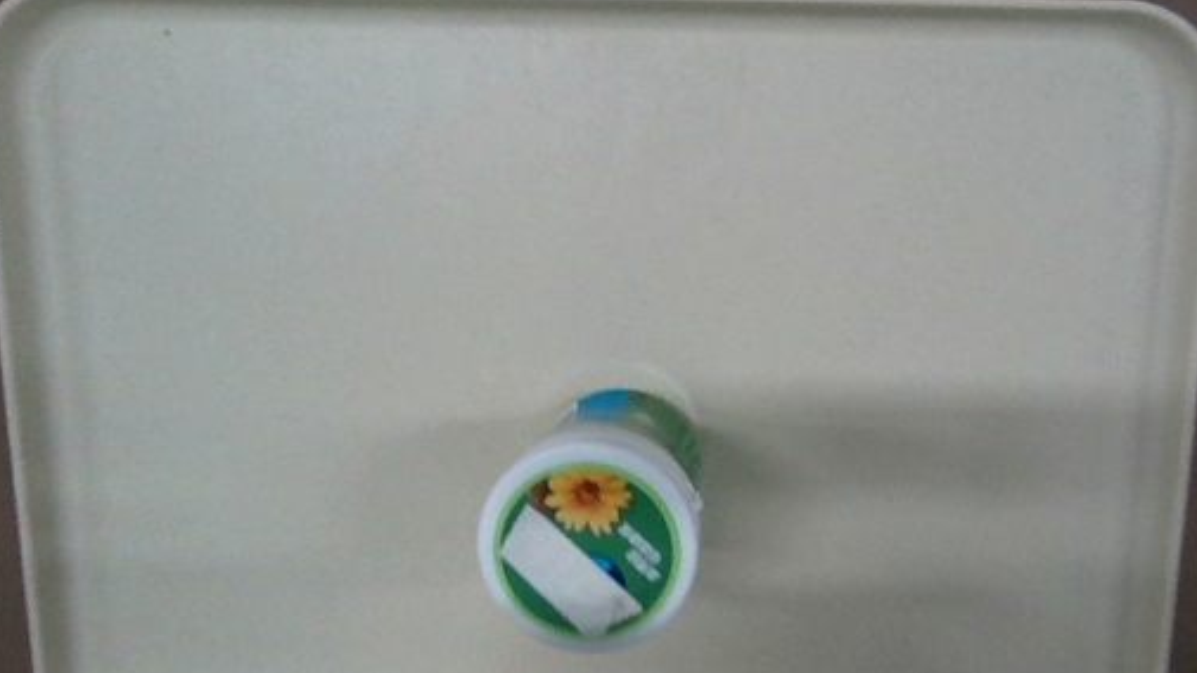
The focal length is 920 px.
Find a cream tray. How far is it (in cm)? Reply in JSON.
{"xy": [257, 228], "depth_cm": 29.4}
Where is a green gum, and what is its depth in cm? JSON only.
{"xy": [591, 539], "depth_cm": 22.0}
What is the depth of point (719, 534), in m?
0.310
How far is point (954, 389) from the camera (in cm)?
30.1
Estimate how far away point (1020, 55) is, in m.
0.285
